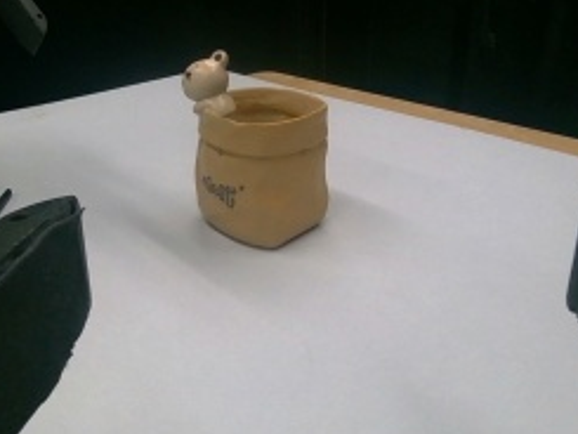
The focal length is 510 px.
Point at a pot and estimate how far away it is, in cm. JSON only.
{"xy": [260, 171], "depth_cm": 28.1}
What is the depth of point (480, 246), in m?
0.300
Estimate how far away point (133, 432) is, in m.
0.190
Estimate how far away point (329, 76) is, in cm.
173.2
